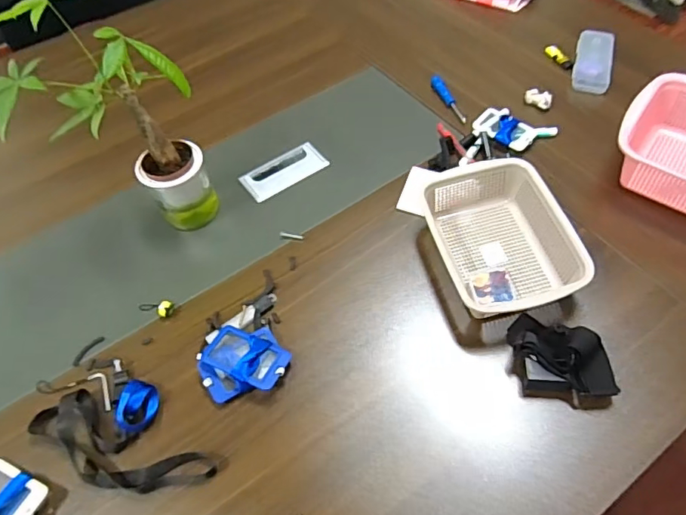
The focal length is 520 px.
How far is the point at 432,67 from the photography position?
3.547ft

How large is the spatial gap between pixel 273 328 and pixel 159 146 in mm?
324

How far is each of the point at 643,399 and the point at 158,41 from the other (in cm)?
119.7

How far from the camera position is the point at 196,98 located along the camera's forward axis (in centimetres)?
108.3

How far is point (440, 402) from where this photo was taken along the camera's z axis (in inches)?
27.41

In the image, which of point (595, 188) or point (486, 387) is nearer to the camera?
point (486, 387)

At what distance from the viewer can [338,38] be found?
1179 mm

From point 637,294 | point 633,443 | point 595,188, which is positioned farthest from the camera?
point 595,188

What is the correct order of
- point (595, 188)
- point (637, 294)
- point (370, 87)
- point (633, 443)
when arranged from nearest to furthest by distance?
point (633, 443) < point (637, 294) < point (595, 188) < point (370, 87)

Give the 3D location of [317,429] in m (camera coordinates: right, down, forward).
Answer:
(-0.033, 0.226, 0.688)

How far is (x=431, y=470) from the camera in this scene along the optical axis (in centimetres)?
64.5

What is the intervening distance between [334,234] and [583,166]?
454 millimetres

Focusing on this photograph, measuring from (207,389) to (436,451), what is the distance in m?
0.32

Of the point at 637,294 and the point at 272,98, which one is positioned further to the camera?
the point at 272,98

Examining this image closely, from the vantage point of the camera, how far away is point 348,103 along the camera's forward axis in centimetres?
107.4

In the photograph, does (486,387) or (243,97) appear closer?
(486,387)

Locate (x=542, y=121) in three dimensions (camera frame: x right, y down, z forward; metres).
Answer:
(0.379, -0.258, 0.965)

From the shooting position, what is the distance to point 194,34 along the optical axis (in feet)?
4.05

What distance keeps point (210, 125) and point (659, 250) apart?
84.1cm

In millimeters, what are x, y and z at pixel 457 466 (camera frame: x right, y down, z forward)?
(145, 263, 644)

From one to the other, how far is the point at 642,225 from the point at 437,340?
40.5 centimetres

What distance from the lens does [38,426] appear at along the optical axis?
2.359ft

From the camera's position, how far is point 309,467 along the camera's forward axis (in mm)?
663
